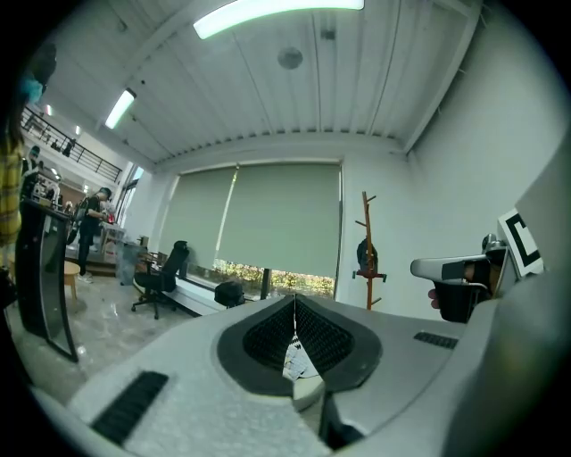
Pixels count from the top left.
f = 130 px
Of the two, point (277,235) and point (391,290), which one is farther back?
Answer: point (277,235)
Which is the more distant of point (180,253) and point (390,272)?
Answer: point (180,253)
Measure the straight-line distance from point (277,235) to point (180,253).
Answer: 1.60m
